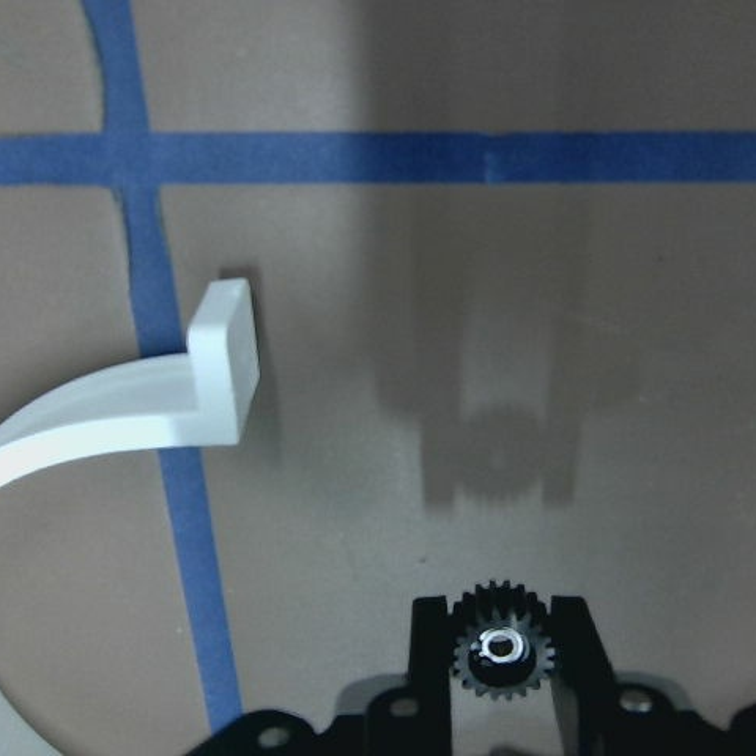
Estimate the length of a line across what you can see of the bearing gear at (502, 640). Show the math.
Real size ≈ 1.7 cm
Endpoints: (457, 640), (550, 640)
Apparent size = 550 - 457 = 93 px
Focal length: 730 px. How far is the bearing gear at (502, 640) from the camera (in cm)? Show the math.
Distance = focal length · real size / apparent size = 730 · 1.7 / 93 = 13.3 cm
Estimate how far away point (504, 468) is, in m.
0.175
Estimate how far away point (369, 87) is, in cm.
13.9
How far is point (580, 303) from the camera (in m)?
0.158
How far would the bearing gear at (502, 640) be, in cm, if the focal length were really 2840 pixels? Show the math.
Distance = focal length · real size / apparent size = 2840 · 1.7 / 93 = 51.9 cm
